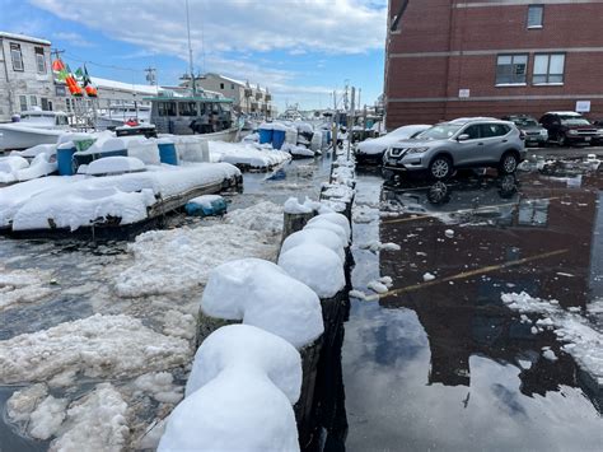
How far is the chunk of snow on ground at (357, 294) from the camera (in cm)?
524.4
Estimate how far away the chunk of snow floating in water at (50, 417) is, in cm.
313.1
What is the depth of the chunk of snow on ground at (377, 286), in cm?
542.2
